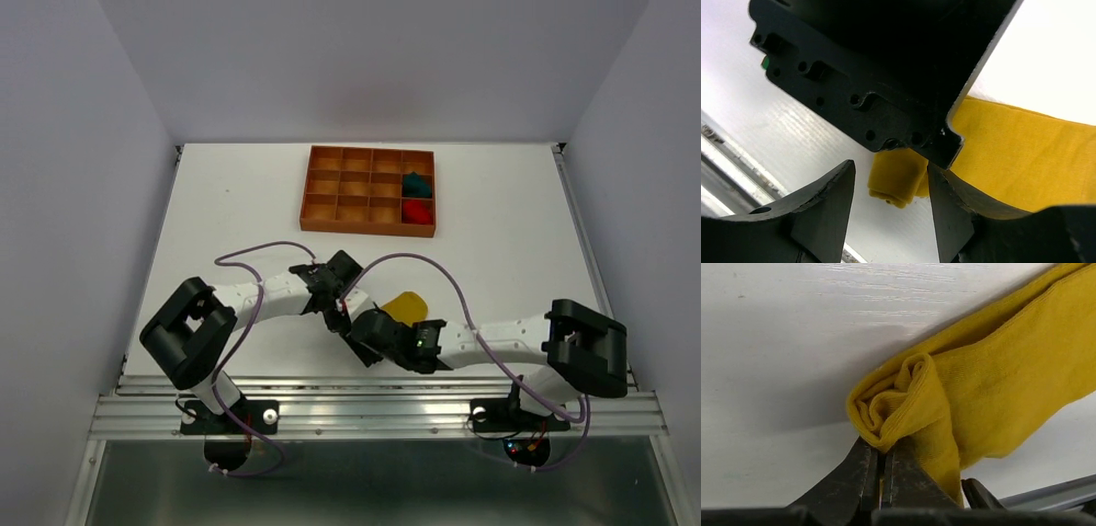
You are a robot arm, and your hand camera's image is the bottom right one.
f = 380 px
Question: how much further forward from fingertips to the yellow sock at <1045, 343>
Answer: ~3.6 cm

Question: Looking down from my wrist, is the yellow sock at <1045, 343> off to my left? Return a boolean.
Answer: false

